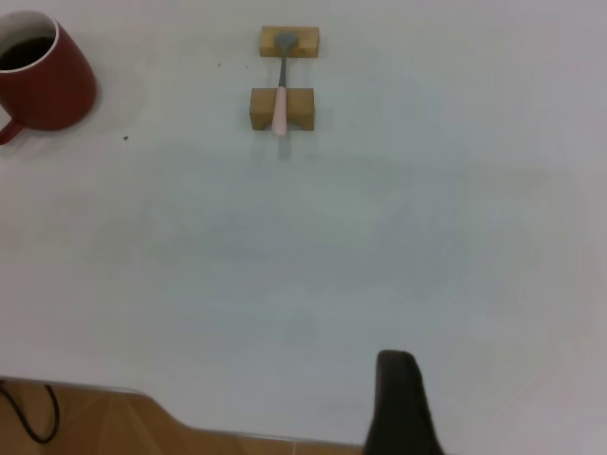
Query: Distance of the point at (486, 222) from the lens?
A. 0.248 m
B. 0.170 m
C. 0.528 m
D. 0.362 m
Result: C
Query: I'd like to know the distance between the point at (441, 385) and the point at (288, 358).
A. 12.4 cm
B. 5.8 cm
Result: A
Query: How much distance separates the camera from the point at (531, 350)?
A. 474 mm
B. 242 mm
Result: A
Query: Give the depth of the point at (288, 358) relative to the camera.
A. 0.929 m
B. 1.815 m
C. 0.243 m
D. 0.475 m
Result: D
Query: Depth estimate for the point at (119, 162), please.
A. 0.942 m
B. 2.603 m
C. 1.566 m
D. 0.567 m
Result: D
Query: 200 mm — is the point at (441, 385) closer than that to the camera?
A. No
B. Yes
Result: A
